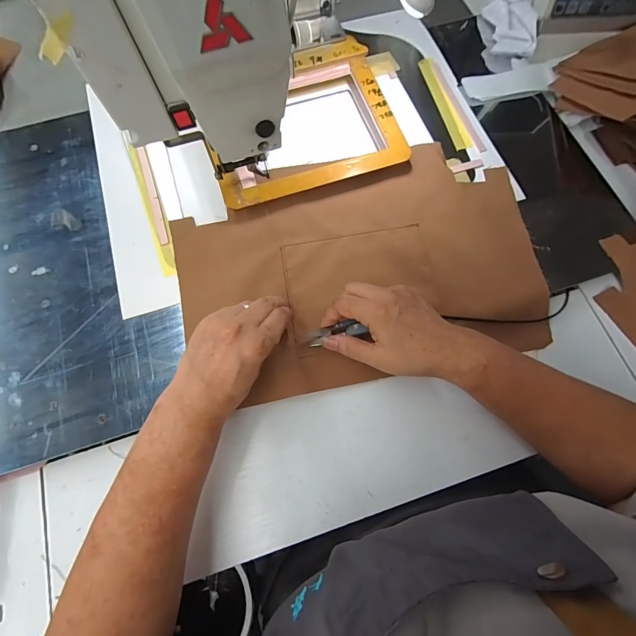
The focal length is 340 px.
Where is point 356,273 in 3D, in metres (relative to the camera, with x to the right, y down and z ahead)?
(0.045, -0.051, 0.399)

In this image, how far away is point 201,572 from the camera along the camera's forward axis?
32.2cm

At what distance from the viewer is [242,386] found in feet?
1.003

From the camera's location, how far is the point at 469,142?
455 millimetres

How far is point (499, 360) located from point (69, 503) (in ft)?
1.439

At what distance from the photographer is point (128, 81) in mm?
260

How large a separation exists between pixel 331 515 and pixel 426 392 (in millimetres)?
159

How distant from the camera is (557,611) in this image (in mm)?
179

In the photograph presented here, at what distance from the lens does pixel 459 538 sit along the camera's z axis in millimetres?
228

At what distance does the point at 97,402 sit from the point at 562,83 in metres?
0.706

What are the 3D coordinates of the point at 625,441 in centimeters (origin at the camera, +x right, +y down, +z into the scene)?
(24.5, 9.9, 26.7)

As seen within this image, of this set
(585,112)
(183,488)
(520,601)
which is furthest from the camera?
(585,112)

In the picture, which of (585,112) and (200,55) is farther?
(585,112)

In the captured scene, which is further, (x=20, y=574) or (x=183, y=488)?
(x=20, y=574)

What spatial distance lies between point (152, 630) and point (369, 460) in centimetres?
21.8

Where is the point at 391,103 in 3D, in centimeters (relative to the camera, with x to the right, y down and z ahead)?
(10.4, -30.2, 48.6)

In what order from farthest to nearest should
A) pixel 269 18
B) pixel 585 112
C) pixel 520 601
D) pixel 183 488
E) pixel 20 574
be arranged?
pixel 585 112
pixel 20 574
pixel 183 488
pixel 269 18
pixel 520 601

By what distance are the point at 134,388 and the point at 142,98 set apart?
10.53 inches

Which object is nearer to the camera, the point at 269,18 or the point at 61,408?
the point at 269,18

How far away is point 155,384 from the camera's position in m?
0.363

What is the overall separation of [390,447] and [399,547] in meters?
0.135

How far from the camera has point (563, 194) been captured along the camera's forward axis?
20.11 inches

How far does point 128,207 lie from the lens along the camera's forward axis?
435mm
